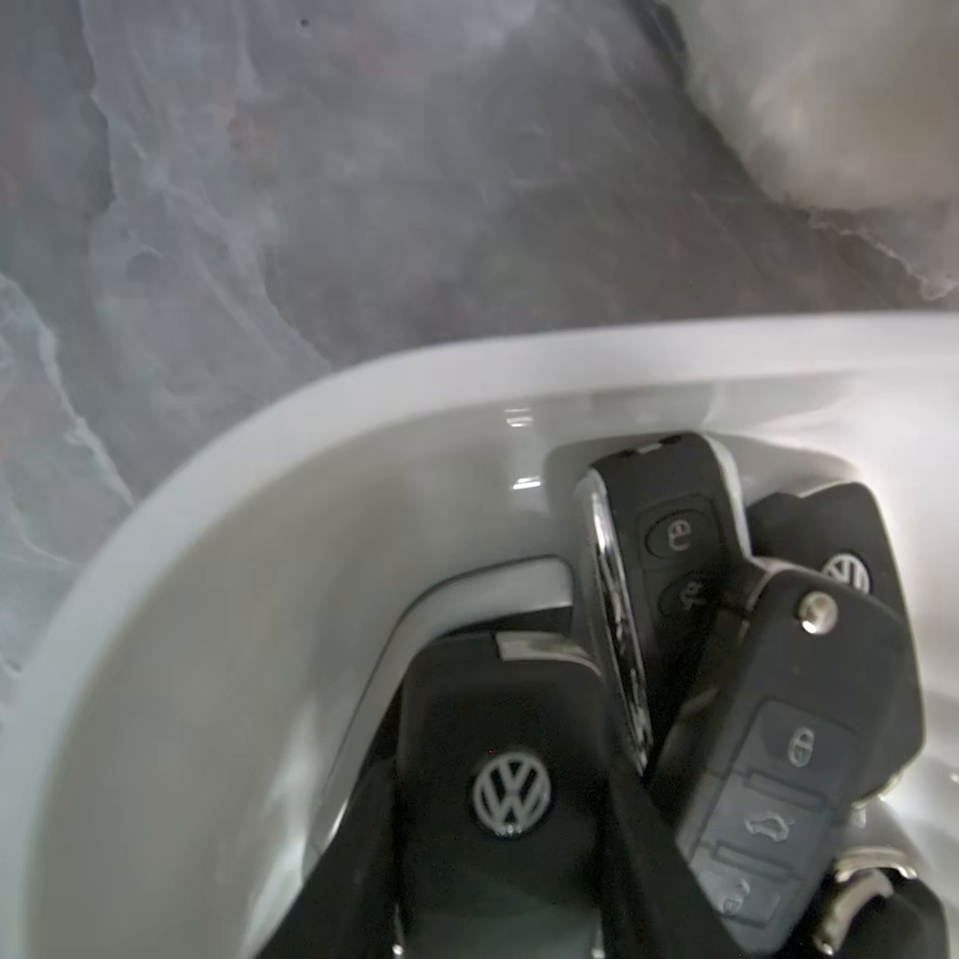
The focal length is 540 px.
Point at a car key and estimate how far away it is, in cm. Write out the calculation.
Pixel: (801, 670)
Opposite edges: (698, 728), (857, 792)
Size in the image = sqrt((857 - 698)^2 + (792 - 728)^2) = 171 px
Physical size ≈ 3.4 cm
Depth = focal length * physical size / size in the image = 540 * 3.4 / 171 = 10.7 cm
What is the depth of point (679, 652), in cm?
10.7
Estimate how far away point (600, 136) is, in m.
0.120
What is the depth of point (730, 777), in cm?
10.2
